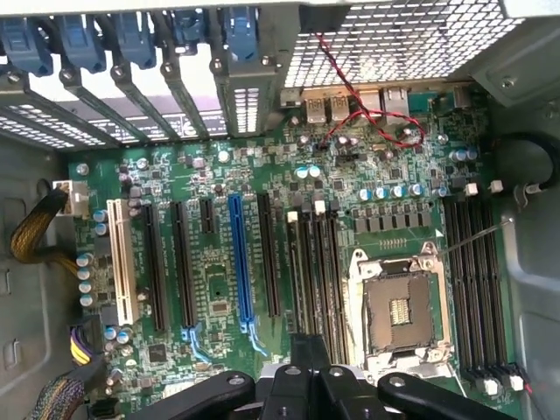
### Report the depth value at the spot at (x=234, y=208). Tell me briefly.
Relative to the camera, the spot at (x=234, y=208) sits at a depth of 247 mm.

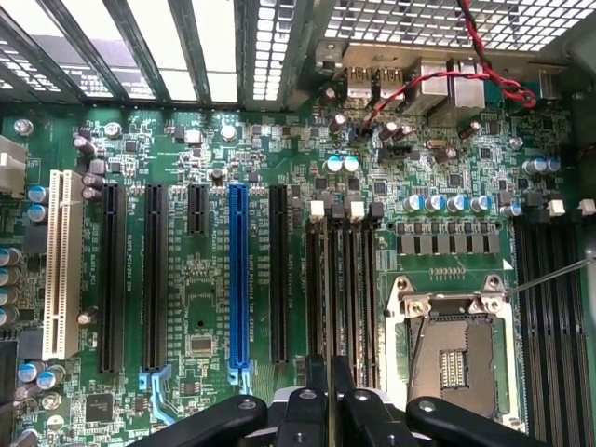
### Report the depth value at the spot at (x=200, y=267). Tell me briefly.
Relative to the camera, the spot at (x=200, y=267) sits at a depth of 188 mm.

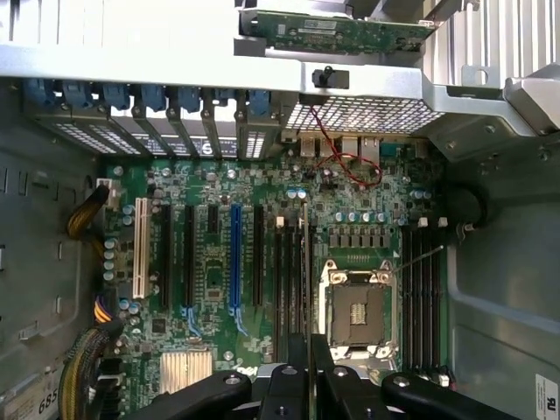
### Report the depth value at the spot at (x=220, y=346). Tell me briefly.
Relative to the camera, the spot at (x=220, y=346) sits at a depth of 311 mm.

